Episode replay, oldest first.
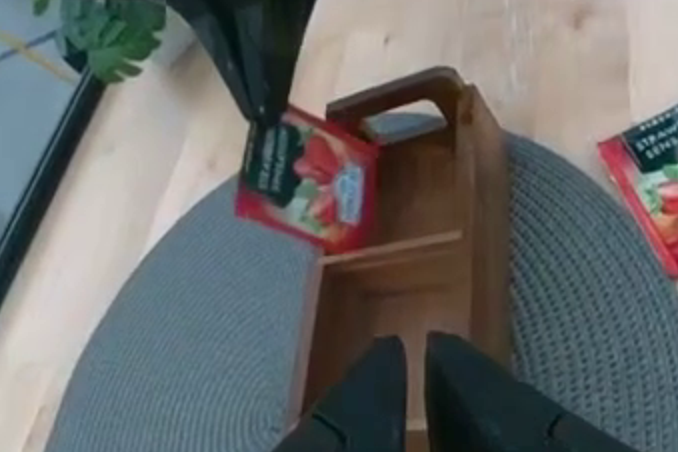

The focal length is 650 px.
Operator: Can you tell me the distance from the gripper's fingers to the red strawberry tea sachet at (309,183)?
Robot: 19.7 centimetres
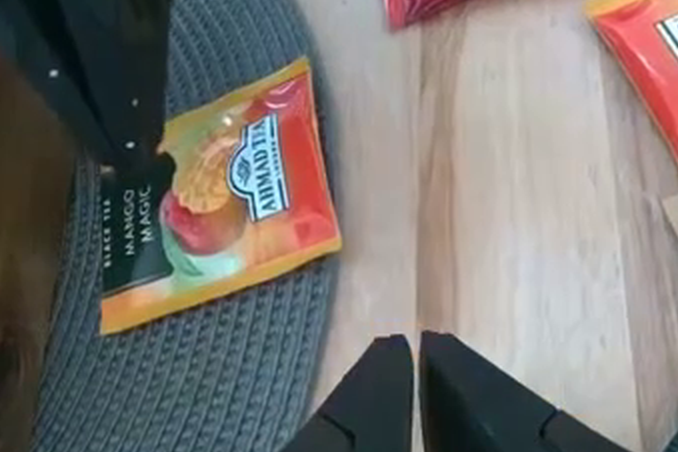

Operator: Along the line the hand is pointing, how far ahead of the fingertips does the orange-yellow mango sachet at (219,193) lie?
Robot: 8.2 centimetres
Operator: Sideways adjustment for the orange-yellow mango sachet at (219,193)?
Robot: Left by 4.7 centimetres
